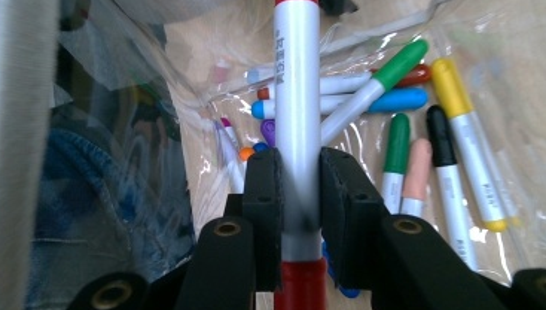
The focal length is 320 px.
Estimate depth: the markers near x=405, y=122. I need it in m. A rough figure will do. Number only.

0.24

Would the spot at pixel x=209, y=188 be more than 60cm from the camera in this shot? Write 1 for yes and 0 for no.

0

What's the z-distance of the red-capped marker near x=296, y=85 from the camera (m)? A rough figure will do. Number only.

0.10

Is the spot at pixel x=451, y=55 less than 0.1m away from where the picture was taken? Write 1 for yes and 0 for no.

0

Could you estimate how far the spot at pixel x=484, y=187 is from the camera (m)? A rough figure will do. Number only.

0.24

